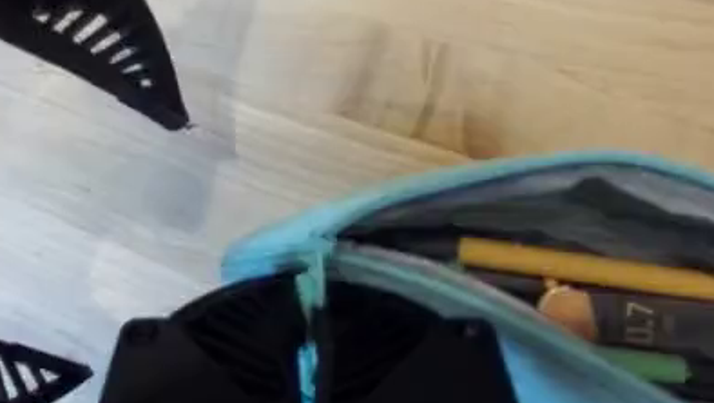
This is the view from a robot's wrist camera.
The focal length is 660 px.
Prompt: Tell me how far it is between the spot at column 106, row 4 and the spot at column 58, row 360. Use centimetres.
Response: Around 12.0 centimetres.

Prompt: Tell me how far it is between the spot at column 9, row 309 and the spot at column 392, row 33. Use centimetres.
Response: Around 22.0 centimetres.

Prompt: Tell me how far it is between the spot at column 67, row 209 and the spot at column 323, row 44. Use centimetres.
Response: Around 14.5 centimetres.

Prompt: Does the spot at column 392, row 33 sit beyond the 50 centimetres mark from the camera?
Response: No.

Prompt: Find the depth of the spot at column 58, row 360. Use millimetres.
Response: Around 203 millimetres.

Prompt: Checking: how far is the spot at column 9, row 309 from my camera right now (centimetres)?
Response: Around 30.0 centimetres.

